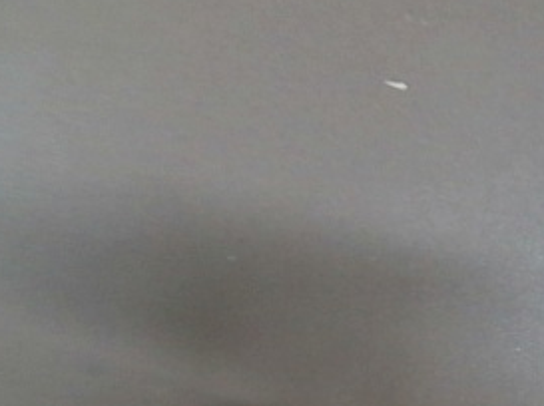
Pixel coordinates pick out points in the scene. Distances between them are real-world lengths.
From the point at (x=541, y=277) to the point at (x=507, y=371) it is 0.030 meters.
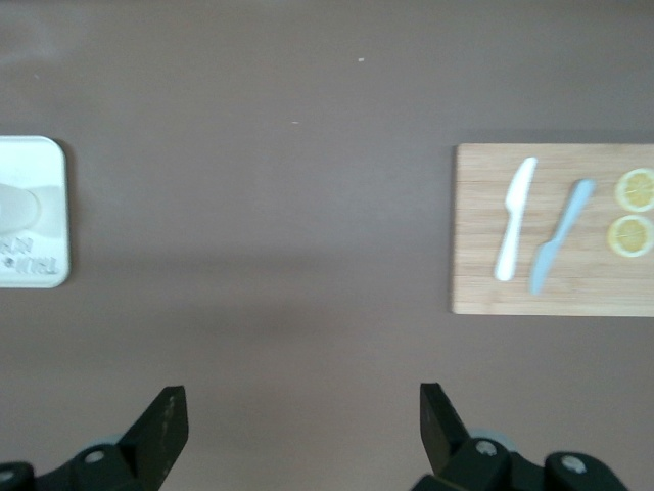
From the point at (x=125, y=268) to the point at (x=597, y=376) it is 0.709 meters.
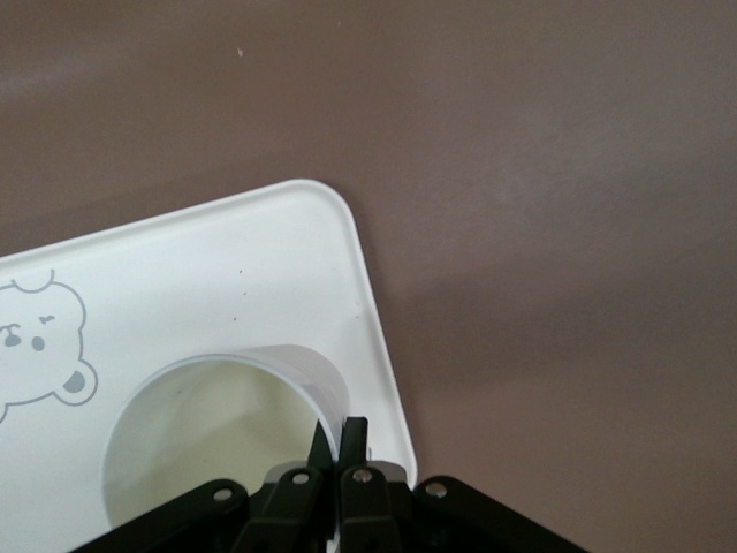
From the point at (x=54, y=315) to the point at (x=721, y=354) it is 0.434 meters.
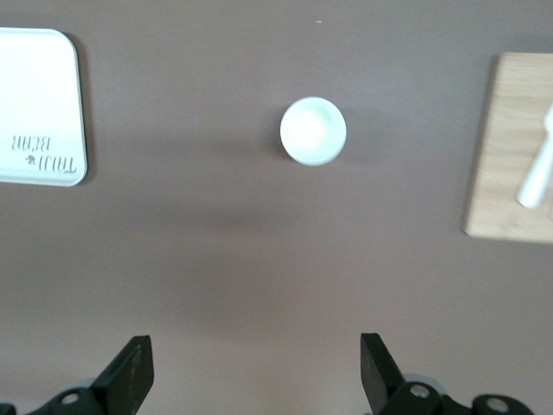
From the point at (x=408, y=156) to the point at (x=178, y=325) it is 0.451 meters.
